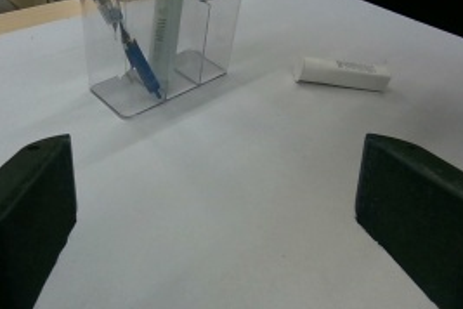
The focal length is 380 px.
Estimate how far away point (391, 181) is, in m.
0.085
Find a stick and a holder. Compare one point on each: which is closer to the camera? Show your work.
Stick: pixel (342, 73), depth ~ 36.2 cm
Holder: pixel (214, 16), depth ~ 31.1 cm
Depths: 31.1 < 36.2
Answer: holder
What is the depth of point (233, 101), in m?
0.345
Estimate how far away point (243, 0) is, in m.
0.533
